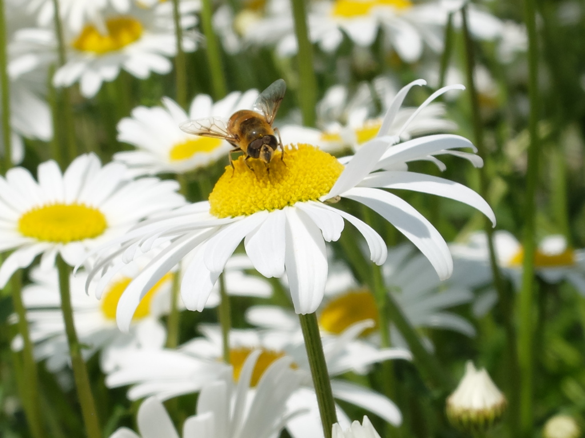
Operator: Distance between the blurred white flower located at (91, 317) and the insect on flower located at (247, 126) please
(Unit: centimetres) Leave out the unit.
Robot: 8.1
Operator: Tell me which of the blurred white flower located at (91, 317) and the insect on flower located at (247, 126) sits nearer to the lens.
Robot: insect on flower
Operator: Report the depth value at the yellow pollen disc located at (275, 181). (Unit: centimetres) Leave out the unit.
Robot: 16.5
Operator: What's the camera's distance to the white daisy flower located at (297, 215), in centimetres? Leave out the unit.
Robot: 15.8
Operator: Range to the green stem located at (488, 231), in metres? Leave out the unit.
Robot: 0.226
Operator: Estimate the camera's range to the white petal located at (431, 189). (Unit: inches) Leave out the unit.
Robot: 6.0
